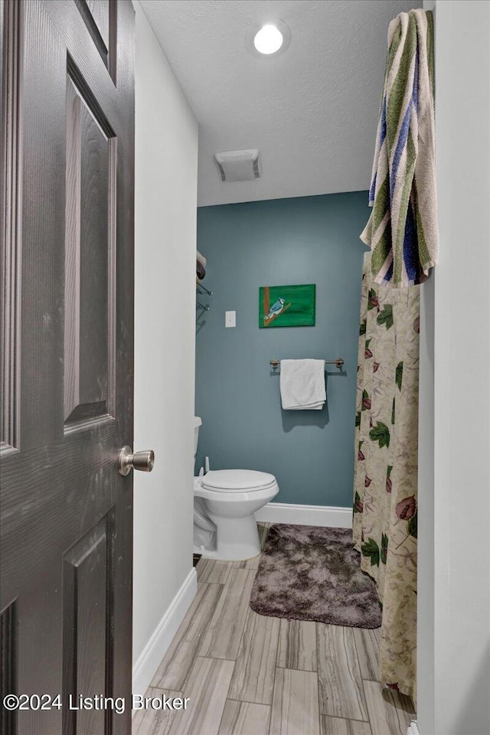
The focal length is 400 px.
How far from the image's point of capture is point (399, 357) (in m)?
1.45

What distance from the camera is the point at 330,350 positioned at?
8.89 feet

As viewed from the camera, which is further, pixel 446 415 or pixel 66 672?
pixel 446 415

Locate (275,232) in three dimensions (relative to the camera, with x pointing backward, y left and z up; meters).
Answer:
(-2.77, -0.21, 0.93)

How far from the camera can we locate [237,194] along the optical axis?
2652 millimetres

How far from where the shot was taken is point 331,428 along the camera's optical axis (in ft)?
8.85

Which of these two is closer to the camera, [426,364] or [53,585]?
[53,585]

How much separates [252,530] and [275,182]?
2.08 metres

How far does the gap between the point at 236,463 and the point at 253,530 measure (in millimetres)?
613

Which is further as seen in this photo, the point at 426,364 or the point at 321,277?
the point at 321,277

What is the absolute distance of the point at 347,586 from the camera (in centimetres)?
189

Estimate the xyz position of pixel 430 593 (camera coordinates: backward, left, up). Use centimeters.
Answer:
(-97, -45, -55)

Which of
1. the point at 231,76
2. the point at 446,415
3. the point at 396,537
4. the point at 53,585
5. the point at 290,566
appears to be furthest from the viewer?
the point at 290,566

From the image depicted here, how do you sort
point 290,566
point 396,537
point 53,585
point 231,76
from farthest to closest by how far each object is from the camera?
point 290,566, point 231,76, point 396,537, point 53,585

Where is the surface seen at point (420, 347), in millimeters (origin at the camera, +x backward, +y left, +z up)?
(-1084, -472, 52)

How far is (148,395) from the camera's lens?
138cm

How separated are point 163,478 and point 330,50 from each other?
5.62ft

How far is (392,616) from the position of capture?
1.24 meters

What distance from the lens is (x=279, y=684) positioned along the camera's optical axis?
1.32 metres

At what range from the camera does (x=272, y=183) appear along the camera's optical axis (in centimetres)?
251

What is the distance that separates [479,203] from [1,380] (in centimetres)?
103

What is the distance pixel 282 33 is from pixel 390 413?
1.53 metres

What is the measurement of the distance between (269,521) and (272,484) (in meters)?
0.63
